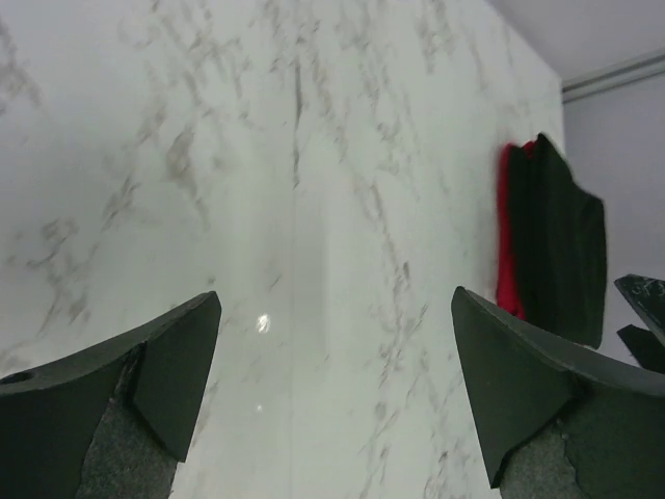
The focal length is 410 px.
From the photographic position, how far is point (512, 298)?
1.348 ft

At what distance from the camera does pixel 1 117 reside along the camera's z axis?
0.15 metres

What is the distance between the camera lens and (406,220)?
12.90 inches

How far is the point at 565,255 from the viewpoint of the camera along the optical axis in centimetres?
41.5

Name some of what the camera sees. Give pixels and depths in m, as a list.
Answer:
- crimson red t-shirt (507, 244): 0.430 m

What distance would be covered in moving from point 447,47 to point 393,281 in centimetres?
24.6

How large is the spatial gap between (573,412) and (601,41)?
659 mm

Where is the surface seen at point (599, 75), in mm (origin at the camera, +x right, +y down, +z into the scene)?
(408, -275, 630)

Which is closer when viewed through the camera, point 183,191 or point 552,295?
point 183,191

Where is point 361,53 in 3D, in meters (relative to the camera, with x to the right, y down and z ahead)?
(0.017, -0.148, 0.304)

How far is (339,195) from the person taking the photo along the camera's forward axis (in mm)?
277

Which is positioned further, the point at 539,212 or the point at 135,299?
the point at 539,212

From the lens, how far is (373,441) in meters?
0.28

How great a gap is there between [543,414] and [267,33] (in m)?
0.25

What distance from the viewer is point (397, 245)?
0.32 m

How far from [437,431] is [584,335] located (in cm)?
20.6

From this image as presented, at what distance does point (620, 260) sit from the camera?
61.8cm

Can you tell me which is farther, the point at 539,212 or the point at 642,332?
the point at 539,212
